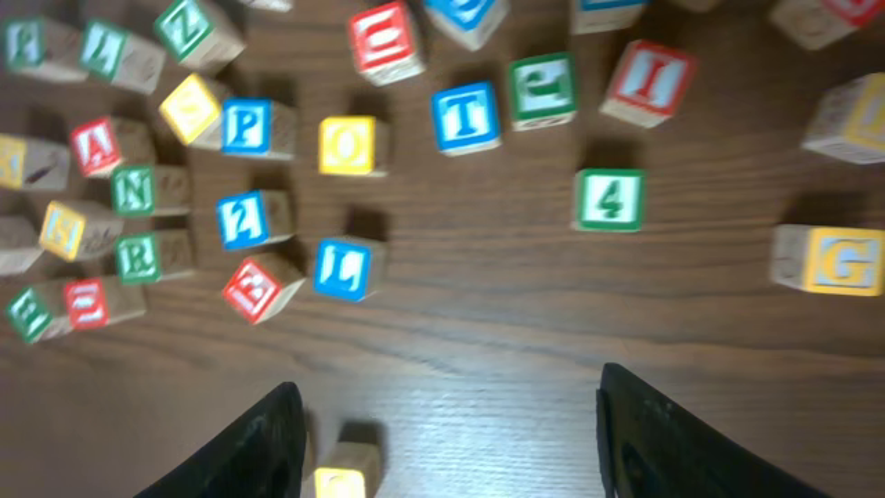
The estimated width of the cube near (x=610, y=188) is 3 cm.
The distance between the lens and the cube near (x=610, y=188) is 22 cm.
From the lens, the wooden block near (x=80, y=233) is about 29 cm away.
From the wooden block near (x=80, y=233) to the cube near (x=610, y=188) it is 32 cm.
